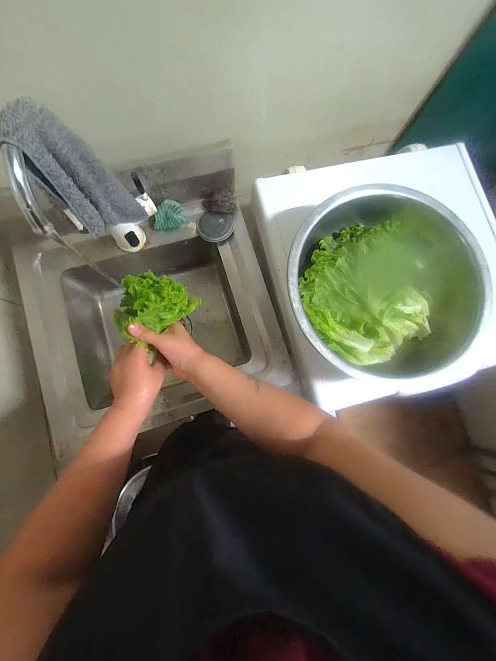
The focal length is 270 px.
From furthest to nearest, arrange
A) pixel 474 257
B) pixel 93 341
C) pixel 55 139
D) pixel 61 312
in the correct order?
pixel 93 341, pixel 61 312, pixel 474 257, pixel 55 139

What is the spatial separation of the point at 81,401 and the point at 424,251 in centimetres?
76.8

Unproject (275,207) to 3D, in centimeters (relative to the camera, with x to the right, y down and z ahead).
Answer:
(6.1, -27.4, 60.9)

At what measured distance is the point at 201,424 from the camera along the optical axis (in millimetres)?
641

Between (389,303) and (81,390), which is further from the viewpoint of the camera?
(81,390)

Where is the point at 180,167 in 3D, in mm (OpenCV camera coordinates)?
(-139, -338, 566)

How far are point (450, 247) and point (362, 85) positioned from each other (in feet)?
1.596

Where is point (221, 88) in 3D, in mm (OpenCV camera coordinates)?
(-59, -529, 598)

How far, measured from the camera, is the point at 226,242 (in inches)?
25.63

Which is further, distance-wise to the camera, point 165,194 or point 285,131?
point 285,131

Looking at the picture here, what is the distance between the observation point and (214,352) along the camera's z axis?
80.3 cm

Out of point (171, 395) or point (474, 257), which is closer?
point (474, 257)

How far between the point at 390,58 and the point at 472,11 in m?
0.148

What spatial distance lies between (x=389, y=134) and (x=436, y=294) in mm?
576

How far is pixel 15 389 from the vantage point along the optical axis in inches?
27.74

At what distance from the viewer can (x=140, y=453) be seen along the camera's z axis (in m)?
0.606

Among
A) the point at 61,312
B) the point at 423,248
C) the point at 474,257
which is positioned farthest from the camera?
the point at 61,312

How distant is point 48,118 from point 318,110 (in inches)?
26.00

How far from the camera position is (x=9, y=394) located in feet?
2.250

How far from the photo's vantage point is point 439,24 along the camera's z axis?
57.4 cm

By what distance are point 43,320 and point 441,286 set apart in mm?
847

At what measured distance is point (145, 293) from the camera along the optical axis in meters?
0.443

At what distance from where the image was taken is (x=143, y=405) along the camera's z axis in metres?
0.407
